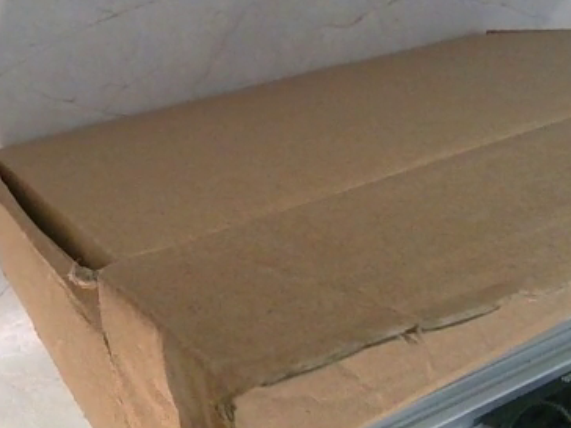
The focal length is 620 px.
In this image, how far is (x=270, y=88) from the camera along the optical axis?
0.280m

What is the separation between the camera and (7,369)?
0.259 metres

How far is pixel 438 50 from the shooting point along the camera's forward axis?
32.1 centimetres

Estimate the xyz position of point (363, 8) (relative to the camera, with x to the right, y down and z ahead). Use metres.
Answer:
(0.037, -0.101, 0.318)

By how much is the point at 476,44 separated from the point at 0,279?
0.255m

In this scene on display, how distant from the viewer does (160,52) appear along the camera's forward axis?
0.265 metres

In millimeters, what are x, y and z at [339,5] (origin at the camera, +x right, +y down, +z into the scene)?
(25, -101, 310)

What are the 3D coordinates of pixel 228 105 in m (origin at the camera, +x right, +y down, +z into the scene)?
(-0.024, -0.044, 0.256)

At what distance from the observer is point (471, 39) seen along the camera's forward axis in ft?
1.124

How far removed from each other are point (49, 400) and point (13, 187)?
0.124 metres

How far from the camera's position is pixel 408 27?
0.337 m

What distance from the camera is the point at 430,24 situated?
0.344 m

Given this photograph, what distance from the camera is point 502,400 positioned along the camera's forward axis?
1.550 feet

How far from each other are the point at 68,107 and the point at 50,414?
0.144m

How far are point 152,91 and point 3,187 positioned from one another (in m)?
0.090

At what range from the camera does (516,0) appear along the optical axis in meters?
0.375

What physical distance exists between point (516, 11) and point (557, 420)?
1.007 feet
